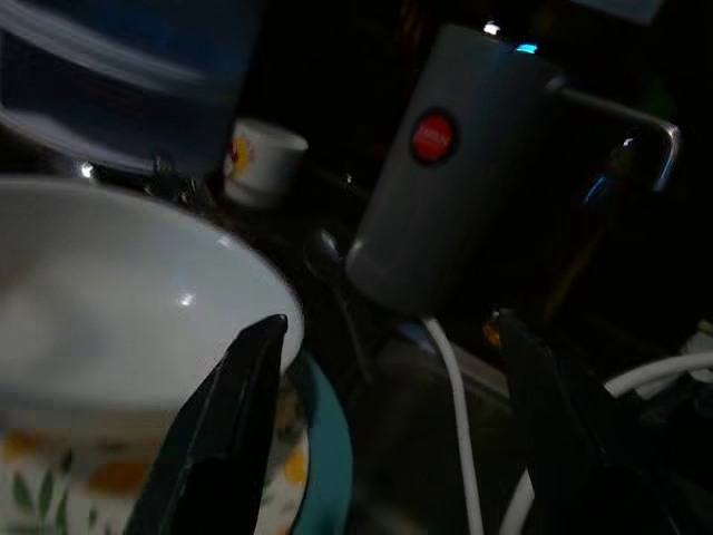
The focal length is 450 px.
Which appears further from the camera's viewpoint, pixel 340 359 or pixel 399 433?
pixel 399 433

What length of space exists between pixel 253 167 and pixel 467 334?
0.28 m

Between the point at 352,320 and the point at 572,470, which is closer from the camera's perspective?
the point at 572,470

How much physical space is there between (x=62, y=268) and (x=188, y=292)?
57mm

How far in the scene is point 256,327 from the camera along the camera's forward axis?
3.78 inches

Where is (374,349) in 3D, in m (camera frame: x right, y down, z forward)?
(0.010, 0.081, 0.387)

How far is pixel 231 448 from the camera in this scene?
0.221 feet

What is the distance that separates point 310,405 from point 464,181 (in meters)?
0.23

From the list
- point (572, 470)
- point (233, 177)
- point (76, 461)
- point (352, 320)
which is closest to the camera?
point (572, 470)

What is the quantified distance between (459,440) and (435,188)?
0.724 feet

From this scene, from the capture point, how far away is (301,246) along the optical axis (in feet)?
1.50

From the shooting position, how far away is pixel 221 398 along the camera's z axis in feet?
0.25

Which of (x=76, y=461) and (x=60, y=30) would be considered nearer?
(x=76, y=461)

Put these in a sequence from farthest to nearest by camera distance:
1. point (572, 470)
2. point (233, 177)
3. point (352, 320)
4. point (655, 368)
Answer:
point (233, 177) > point (352, 320) > point (655, 368) > point (572, 470)

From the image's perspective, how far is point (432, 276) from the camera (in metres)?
0.41

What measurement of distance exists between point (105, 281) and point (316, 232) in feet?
0.84

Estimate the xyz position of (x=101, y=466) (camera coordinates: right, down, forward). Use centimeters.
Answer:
(-9.0, 7.3, 15.3)

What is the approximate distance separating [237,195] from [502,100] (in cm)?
28.9

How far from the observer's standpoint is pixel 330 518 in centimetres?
16.9

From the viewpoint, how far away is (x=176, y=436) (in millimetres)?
69

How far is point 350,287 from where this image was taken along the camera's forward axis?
0.43 meters

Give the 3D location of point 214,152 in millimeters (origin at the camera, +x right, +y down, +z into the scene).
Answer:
(-171, -118, 514)

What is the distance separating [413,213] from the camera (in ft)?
1.27
